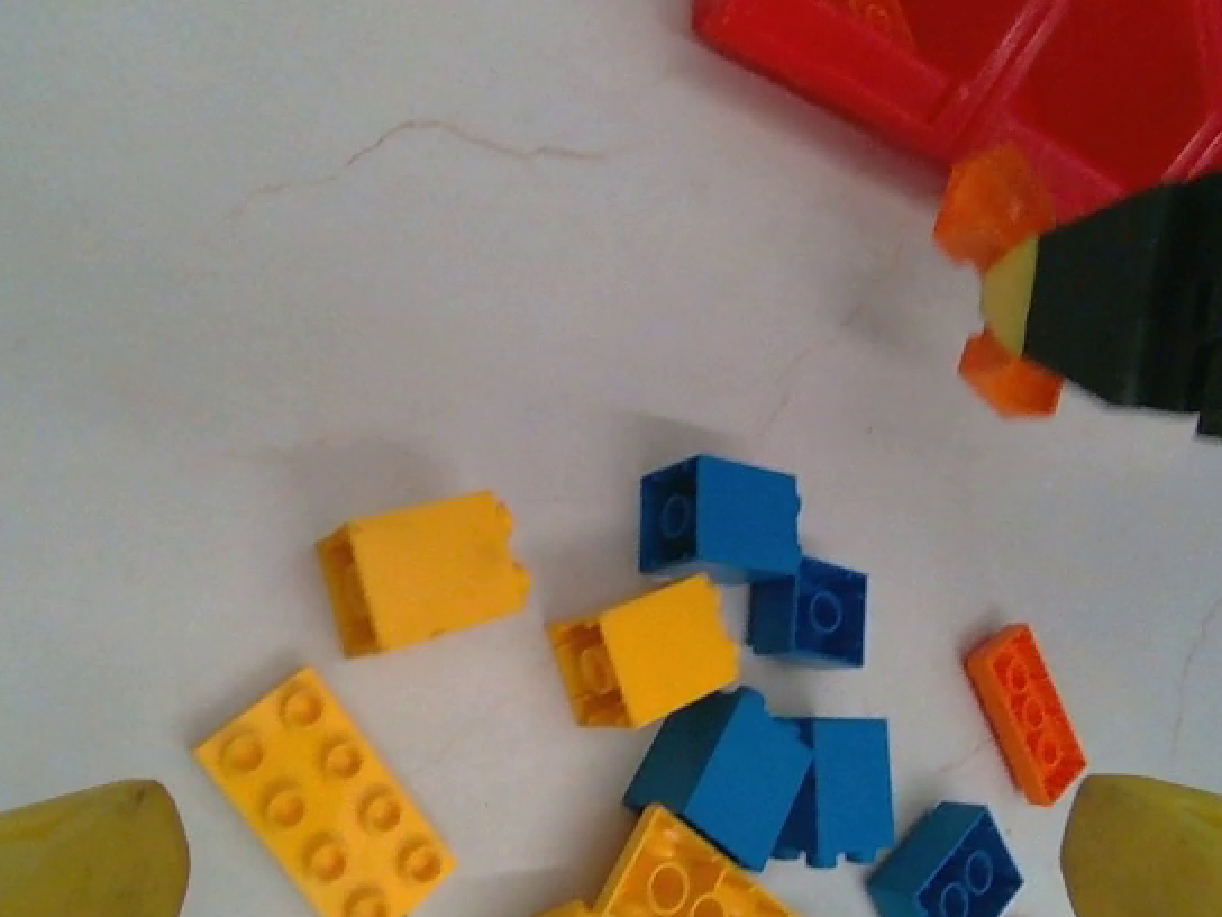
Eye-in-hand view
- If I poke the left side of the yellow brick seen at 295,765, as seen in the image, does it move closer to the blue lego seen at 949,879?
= yes
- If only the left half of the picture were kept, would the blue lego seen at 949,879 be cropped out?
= yes
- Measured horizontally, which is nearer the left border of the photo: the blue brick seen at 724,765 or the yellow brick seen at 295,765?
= the yellow brick
